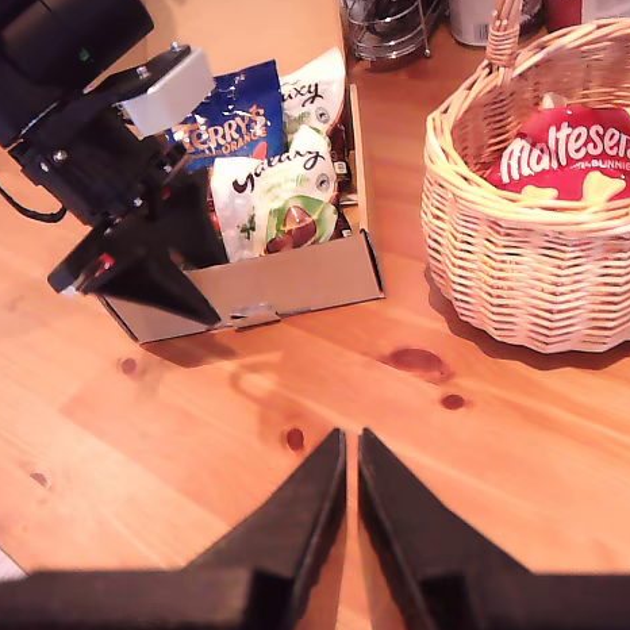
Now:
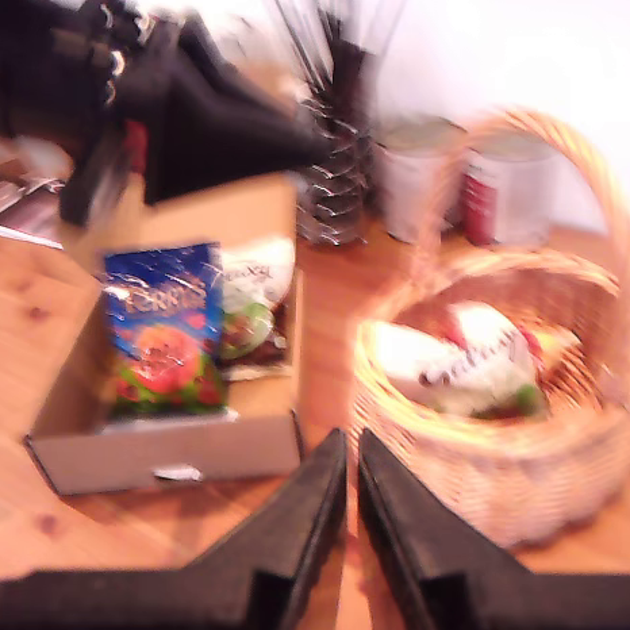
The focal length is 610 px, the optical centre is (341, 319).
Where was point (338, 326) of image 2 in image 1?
[405, 149]
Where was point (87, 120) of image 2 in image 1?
moved
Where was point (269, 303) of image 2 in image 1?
[322, 125]
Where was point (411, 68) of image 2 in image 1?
out of view
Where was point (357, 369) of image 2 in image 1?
[430, 161]
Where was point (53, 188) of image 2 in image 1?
hidden
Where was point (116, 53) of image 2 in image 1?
out of view
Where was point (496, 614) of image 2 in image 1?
on the gripper
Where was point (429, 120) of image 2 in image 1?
out of view
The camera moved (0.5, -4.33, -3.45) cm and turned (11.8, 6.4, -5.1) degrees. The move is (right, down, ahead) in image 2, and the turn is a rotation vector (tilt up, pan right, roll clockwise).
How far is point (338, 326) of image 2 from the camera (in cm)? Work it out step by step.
Match in image 1: (405, 149)
Lens distortion: small
Corrected for the turn = (405, 149) rotated by (-11.8, -6.4, 5.1) degrees = (344, 282)
Shift in y = 282 - 326 = -44 px
Pixels from centre = 282 - 319 = -37 px
Depth = (focal length · move down - pixels from centre · move ahead) / shift = (610 · (-4.33) - (-37) · (-3.45)) / (-44) = (-2641.3 - 127.65) / (-44) = -2768.95 / (-44) = 62.9 cm
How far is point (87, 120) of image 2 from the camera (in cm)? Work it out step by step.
Match in image 1: it moved, so can't triangulate
Depth ≈ 23.8 cm
